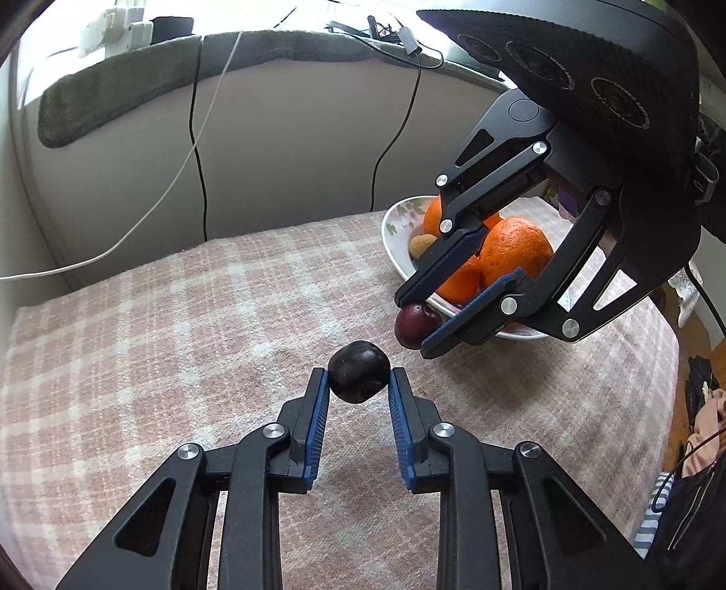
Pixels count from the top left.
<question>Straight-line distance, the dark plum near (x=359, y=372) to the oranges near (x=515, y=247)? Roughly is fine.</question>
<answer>Just about 14 centimeters.</answer>
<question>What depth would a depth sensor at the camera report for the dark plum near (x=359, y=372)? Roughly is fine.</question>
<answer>It's 11 centimeters away.</answer>
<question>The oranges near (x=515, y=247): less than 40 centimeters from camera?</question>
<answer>Yes.</answer>
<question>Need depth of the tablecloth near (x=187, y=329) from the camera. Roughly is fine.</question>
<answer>16 centimeters from the camera.</answer>
